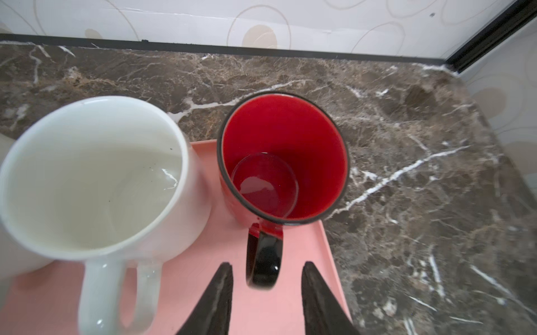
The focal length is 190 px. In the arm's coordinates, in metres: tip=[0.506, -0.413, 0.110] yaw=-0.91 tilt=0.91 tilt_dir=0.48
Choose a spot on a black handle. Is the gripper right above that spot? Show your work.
Black handle: pixel (264, 252)
Spot straight below the gripper: (261, 275)
Error right in the image ≈ 0.002 m
Error up in the image ≈ 0.010 m
Image right, in the arm's axes = (cos(yaw), sin(yaw)) = (cos(-0.91), sin(-0.91)) = (0.614, -0.790)
Image up, in the arm's axes = (-sin(yaw), cos(yaw)) = (0.790, 0.614)
Move = error right × image right + error up × image up = 0.002 × (0.614, -0.790) + 0.010 × (0.790, 0.614) = (0.009, 0.005) m
Goal = tip + move = (0.506, -0.413) + (0.009, 0.005) = (0.515, -0.408) m
Distance to move = √(0.009² + 0.005²) = 0.010 m
Lined up (within 0.02 m)? 0.010 < 0.02, so yes
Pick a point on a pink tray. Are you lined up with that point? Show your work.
Pink tray: pixel (179, 278)
Spot straight below the gripper: (261, 275)
Error right in the image ≈ -0.051 m
Error up in the image ≈ -0.006 m
Image right, in the arm's axes = (cos(yaw), sin(yaw)) = (cos(-0.91), sin(-0.91)) = (0.614, -0.790)
Image up, in the arm's axes = (-sin(yaw), cos(yaw)) = (0.790, 0.614)
Move = error right × image right + error up × image up = -0.051 × (0.614, -0.790) + (-0.006) × (0.790, 0.614) = (-0.036, 0.037) m
Goal = tip + move = (0.506, -0.413) + (-0.036, 0.037) = (0.470, -0.376) m
Distance to move = √((-0.036)² + 0.037²) = 0.052 m
Lined up (within 0.02 m)? 0.052 ≥ 0.02, so no
